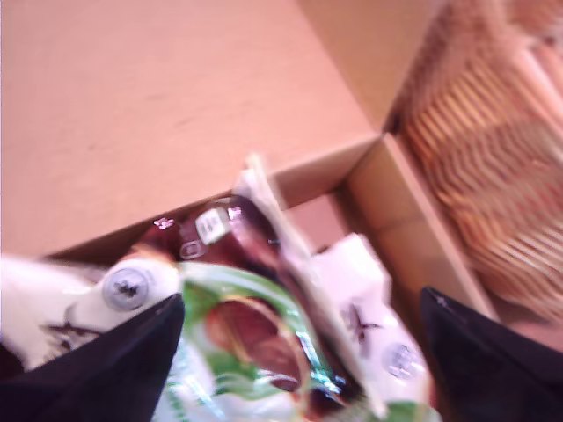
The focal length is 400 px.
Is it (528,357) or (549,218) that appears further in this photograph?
(549,218)

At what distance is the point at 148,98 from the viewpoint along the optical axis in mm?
166

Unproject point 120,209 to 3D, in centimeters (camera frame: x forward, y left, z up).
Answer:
(14.9, 6.2, 0.2)

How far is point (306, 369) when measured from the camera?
5.75 inches

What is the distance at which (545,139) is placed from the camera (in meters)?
0.14

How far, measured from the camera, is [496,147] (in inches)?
6.03

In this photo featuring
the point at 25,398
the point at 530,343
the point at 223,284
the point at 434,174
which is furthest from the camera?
the point at 434,174

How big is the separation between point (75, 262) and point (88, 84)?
0.237ft

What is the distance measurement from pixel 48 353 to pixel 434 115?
0.559ft

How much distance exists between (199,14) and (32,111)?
0.271 ft

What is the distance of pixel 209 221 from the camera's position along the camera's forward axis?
5.70 inches

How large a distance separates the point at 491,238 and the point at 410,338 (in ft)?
0.19

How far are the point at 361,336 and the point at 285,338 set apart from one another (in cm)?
5.2

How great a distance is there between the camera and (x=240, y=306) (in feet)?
0.46

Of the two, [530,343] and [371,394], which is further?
[371,394]

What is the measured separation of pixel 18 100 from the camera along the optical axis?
15.7cm

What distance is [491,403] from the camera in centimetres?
9.4

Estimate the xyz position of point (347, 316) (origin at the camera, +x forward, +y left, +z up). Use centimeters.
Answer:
(18.5, -2.8, -4.7)

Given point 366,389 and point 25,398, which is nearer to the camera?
point 25,398

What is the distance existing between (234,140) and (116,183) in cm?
4.9

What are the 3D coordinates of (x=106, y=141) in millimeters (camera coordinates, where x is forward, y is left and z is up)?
(157, 71, 29)

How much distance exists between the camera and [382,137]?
17.9 centimetres

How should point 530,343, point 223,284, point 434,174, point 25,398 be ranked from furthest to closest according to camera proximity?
1. point 434,174
2. point 223,284
3. point 530,343
4. point 25,398
